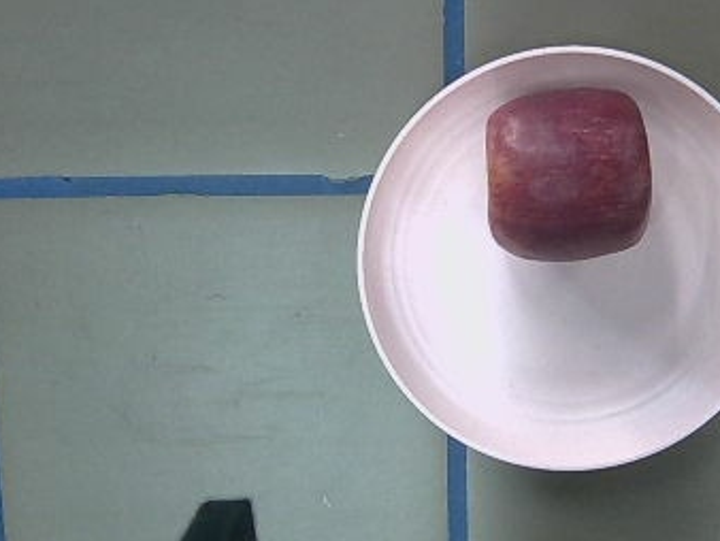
Q: Does the photo show a plate? (yes/no)
A: Yes
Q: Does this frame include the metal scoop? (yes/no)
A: No
Q: How far away from the viewer does pixel <444, 120> sit? Use millimeters. Roughly is fine. Digits only.
A: 454
Q: distance between pixel <367, 56> and pixel <682, 158>? Use millimeters. Roughly is fine. Digits only.
A: 156
Q: Where in the image do you see the apple, and how far from the camera (in millimeters)?
A: <569, 171>, 390 mm
